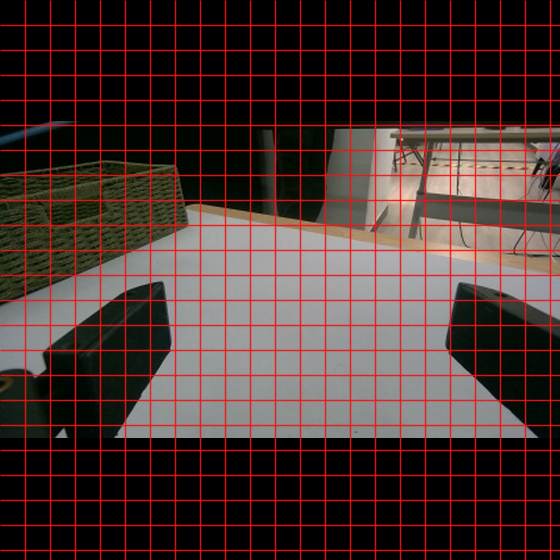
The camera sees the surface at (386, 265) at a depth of 0.41 m.
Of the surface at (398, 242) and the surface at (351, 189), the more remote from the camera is the surface at (351, 189).
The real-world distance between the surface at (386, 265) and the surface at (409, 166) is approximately 4.41 m.
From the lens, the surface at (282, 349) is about 0.28 m away.
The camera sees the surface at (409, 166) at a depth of 4.14 m.
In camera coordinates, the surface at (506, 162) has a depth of 3.70 m.
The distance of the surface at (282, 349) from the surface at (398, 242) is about 0.34 m.
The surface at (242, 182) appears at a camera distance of 1.65 m.
